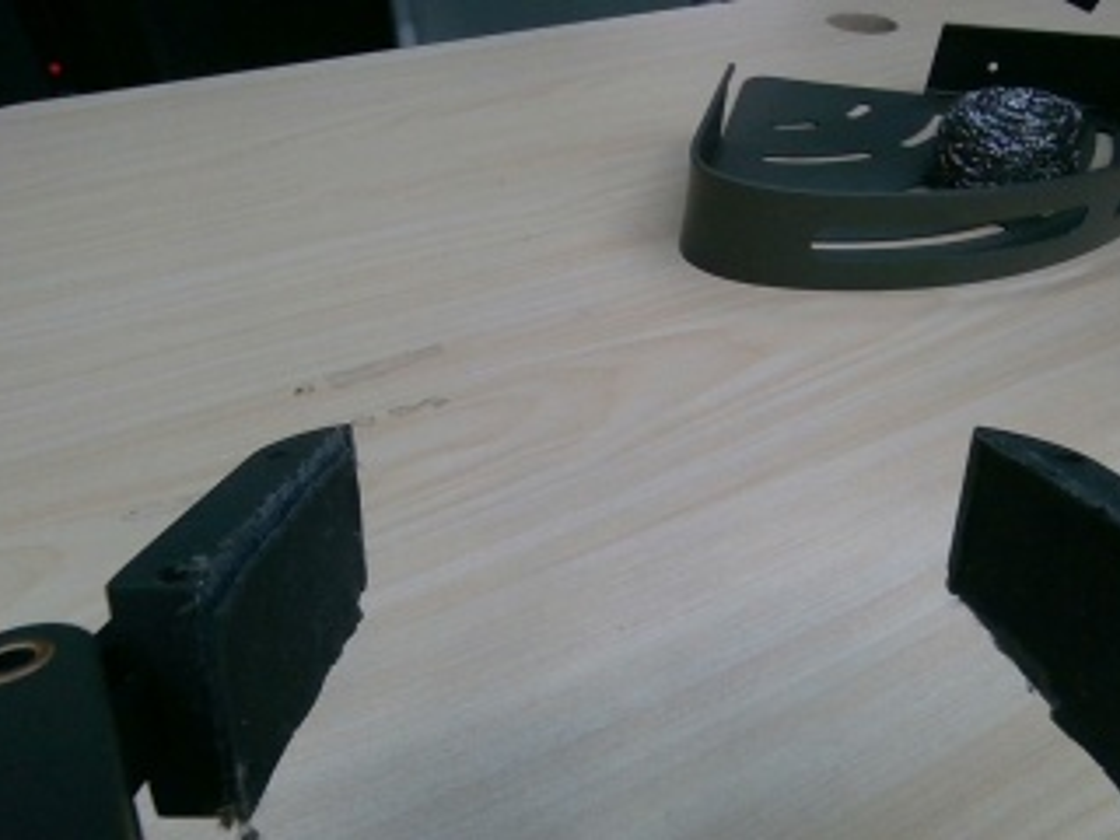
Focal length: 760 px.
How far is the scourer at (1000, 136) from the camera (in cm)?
30.6
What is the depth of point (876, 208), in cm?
27.5
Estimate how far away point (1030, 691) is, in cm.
17.6
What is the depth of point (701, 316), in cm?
28.1
